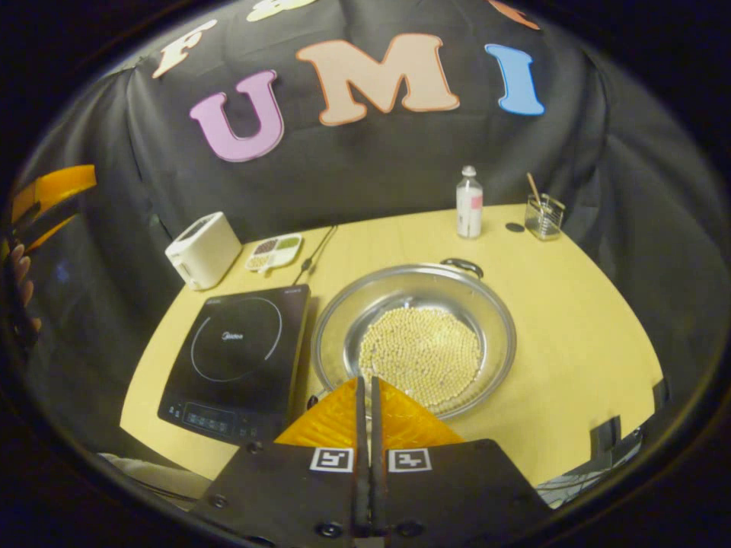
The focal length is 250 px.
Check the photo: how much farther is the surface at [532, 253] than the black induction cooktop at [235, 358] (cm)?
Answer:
13.6
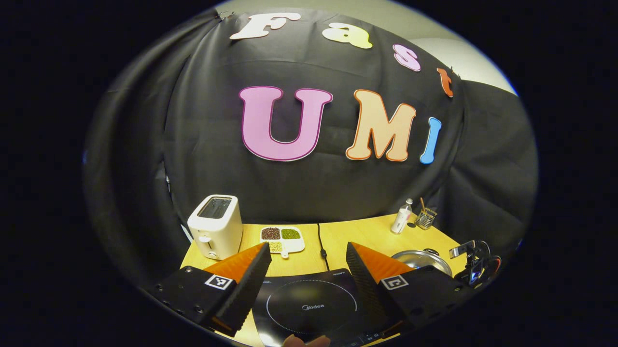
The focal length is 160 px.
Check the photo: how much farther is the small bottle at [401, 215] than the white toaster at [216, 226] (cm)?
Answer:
22.3
